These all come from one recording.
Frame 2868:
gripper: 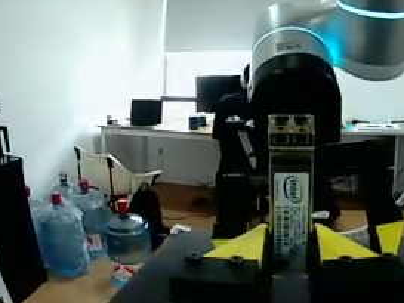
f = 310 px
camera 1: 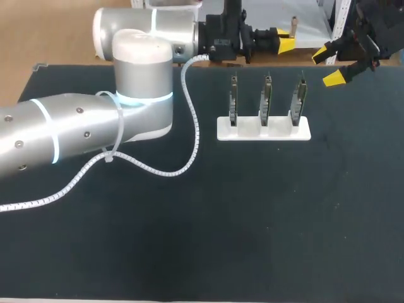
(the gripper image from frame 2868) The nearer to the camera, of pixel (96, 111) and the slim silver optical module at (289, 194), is the slim silver optical module at (289, 194).
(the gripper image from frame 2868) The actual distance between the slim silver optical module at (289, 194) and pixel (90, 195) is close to 203 centimeters.
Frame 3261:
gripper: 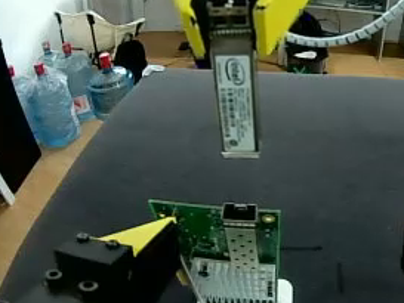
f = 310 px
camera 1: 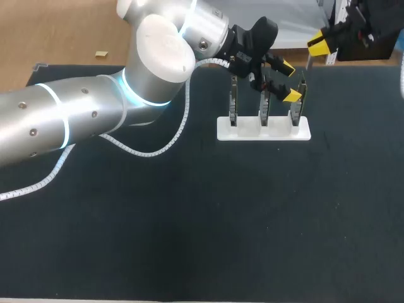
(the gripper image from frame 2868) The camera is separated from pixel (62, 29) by 214 centimeters.
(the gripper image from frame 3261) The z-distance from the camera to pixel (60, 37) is 224 centimeters.
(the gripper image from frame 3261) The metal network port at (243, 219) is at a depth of 14 centimeters.
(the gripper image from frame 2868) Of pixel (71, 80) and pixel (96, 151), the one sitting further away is pixel (96, 151).
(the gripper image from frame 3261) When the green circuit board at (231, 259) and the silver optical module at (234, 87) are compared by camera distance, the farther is the green circuit board.
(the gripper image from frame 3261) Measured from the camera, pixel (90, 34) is 180 centimeters away.
